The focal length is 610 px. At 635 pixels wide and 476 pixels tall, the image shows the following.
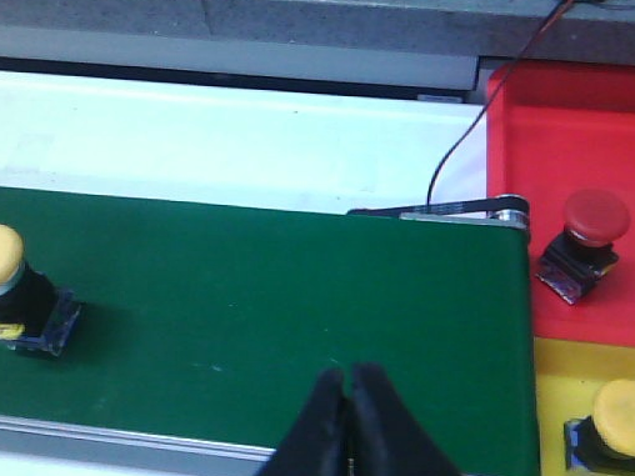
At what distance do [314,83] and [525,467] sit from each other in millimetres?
384

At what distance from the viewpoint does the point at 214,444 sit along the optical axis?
30.9cm

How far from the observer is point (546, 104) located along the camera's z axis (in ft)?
1.687

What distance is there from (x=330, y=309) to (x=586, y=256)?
6.43 inches

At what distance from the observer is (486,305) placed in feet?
1.104

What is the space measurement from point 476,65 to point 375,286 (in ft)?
0.831

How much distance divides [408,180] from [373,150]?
44mm

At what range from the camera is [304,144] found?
20.44 inches

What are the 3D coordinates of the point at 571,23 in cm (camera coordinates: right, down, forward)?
(18.6, -15.7, 44.3)

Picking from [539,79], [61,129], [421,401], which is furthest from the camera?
[61,129]

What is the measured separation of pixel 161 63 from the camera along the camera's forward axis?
57.4cm

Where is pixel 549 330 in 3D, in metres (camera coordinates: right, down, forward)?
(0.141, 0.056, 0.365)

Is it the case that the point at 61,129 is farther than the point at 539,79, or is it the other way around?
the point at 61,129

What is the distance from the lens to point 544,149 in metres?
0.490

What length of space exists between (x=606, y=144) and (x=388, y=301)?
26.5cm

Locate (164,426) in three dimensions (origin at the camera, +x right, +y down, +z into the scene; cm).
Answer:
(-7.7, 9.6, 31.5)

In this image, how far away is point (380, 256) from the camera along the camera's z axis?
0.362 meters

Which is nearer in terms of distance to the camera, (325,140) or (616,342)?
(616,342)

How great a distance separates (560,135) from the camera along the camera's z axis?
0.498 meters

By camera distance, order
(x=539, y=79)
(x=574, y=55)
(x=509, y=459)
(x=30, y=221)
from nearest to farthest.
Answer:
(x=509, y=459)
(x=30, y=221)
(x=574, y=55)
(x=539, y=79)

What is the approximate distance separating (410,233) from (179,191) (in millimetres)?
213

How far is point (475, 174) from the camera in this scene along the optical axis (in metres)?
0.485
